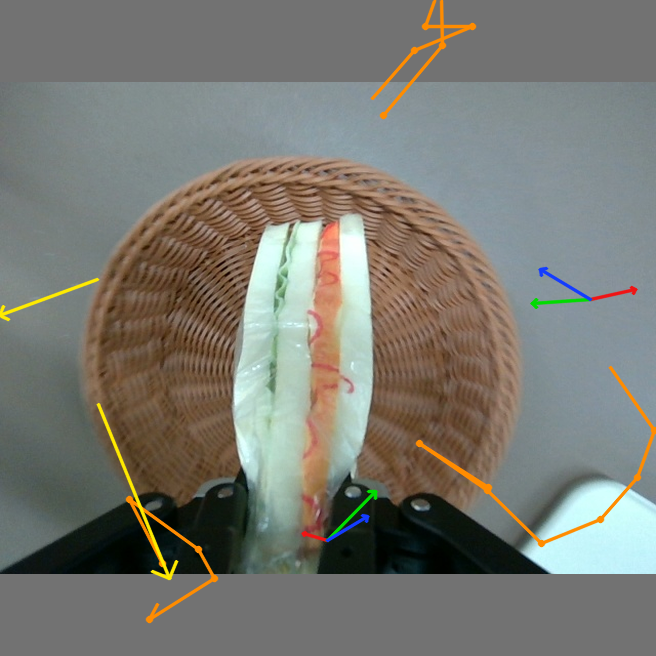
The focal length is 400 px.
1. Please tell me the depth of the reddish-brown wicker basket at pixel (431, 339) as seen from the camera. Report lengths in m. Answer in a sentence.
The depth of the reddish-brown wicker basket at pixel (431, 339) is 0.297m.
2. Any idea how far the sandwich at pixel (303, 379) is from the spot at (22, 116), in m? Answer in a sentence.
A straight line from the sandwich at pixel (303, 379) to the spot at (22, 116) would be 0.316m long.
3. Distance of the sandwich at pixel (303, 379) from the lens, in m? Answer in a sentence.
The range from the camera to the sandwich at pixel (303, 379) is 0.134m.
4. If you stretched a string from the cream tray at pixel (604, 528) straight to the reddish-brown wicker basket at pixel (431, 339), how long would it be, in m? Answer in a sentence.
Measured in 3D, the distance from the cream tray at pixel (604, 528) to the reddish-brown wicker basket at pixel (431, 339) is 0.230m.
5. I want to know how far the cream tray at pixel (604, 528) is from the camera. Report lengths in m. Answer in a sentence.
The cream tray at pixel (604, 528) is at a depth of 0.338m.
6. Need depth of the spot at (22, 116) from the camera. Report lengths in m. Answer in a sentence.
By my estimate, the spot at (22, 116) is 0.288m from the camera.
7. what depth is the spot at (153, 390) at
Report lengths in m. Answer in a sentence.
Seen from the camera, the spot at (153, 390) lies at a depth of 0.306m.
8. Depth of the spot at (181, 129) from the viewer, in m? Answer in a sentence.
The image puts the spot at (181, 129) at a depth of 0.287m.
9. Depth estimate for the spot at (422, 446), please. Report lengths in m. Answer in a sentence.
Relative to the camera, the spot at (422, 446) sits at a depth of 0.311m.
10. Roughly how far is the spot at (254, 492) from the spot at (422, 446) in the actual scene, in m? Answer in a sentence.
In the real scene, the spot at (254, 492) and the spot at (422, 446) are separated by 0.210m, point to point.
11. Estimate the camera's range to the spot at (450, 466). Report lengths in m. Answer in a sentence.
In this image, the depth of the spot at (450, 466) is roughly 0.286m.
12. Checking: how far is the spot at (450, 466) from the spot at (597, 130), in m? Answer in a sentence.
distance from the spot at (450, 466) to the spot at (597, 130) is roughly 0.260m
